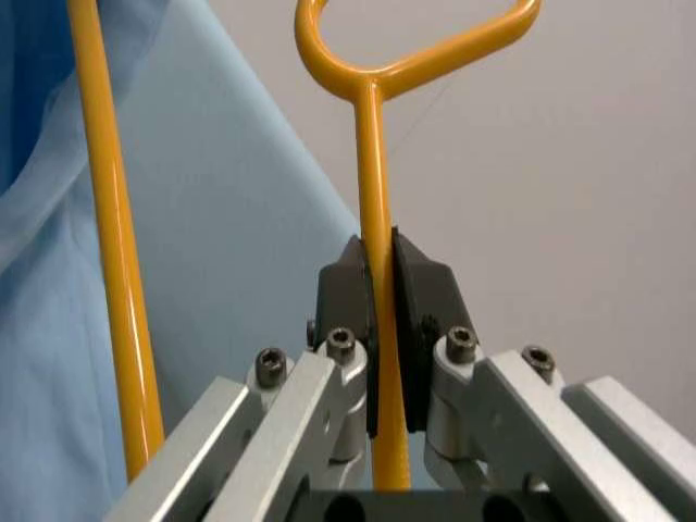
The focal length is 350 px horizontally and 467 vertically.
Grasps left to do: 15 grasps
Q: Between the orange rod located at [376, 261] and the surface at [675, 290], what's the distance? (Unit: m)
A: approximately 0.697 meters
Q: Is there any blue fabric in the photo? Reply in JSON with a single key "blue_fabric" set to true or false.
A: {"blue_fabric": true}
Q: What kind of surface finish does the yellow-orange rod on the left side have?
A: Smooth and glossy
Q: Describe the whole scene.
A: A gripper with silver metal linkages and black fingertips is closed around a glossy yellow-orange rod that forks into a curved shape at the top. Another rod of the same colour stands to the left in front of light blue fabric. The background on the right is a plain, pale grey surface.
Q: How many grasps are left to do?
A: There are 15 grasps left to do.
